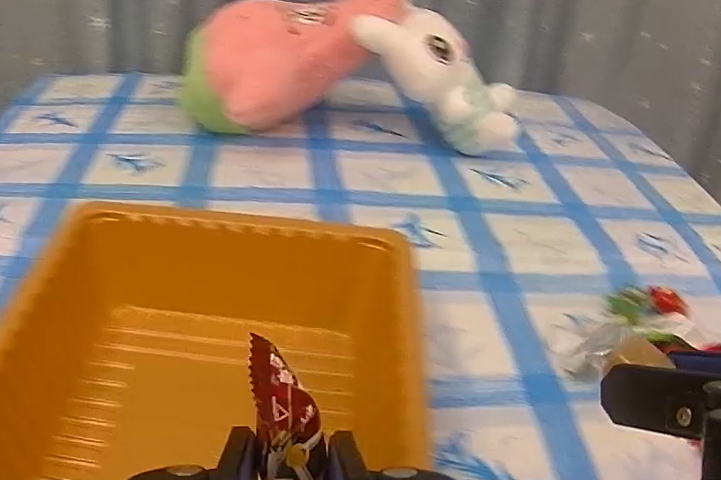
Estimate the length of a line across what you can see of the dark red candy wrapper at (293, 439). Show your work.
True size ≈ 1.5 cm
Opposite edges: (257, 443), (325, 437)
Size in the image = sqrt((325 - 257)^2 + (443 - 437)^2) = 68 px
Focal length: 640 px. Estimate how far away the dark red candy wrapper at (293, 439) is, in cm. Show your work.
Distance from the camera = focal length * true size / size in the image = 640 * 1.5 / 68 = 14.1 cm
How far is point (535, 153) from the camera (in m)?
0.654
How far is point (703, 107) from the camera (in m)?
0.861
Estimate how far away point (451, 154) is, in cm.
63.3
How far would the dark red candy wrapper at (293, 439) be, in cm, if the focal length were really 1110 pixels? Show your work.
Distance from the camera = focal length * true size / size in the image = 1110 * 1.5 / 68 = 24.5 cm
